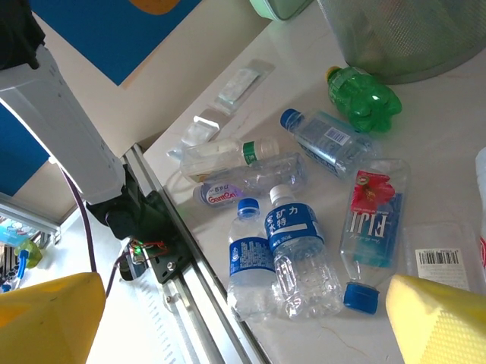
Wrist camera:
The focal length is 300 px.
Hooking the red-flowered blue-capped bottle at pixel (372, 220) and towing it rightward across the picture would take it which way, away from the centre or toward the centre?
away from the centre
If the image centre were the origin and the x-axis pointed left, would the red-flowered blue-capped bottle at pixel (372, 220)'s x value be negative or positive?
negative
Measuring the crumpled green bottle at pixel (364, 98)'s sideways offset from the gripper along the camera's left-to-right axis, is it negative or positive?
positive
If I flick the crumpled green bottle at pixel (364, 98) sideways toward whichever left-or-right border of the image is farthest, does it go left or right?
left
